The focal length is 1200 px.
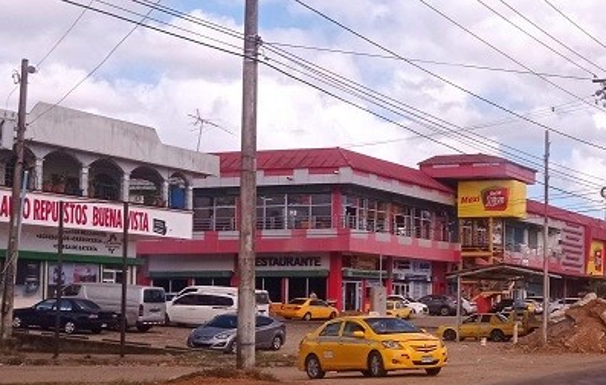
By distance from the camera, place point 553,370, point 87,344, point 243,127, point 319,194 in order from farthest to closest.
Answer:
point 319,194
point 87,344
point 553,370
point 243,127

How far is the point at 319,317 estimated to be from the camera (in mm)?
64819

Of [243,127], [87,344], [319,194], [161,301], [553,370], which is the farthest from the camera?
[319,194]

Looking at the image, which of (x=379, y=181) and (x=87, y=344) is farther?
(x=379, y=181)

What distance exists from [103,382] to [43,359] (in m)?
9.11

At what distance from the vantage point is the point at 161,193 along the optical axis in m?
57.8

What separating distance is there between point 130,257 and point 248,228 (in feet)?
108

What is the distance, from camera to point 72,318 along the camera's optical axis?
147 feet

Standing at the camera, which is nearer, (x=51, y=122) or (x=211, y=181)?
(x=51, y=122)

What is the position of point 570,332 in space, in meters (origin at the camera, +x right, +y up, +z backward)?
(9.88, -5.17, -45.01)

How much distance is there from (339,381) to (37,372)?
7944 mm

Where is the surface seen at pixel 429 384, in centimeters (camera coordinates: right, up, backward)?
(269, -407, -2577)

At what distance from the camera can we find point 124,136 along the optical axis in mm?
54370

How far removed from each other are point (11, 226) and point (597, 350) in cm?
2114

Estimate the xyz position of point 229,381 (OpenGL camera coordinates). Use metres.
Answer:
(-1.50, -3.86, -24.72)

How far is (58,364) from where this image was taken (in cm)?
3257

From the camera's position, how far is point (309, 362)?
29022 mm

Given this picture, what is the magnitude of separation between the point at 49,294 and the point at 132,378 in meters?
24.6

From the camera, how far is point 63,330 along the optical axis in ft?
147

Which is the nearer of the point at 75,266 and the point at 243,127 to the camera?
the point at 243,127

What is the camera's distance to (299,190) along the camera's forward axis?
72.4 meters

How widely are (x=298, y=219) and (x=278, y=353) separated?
34.0 meters

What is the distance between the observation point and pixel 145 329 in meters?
47.8
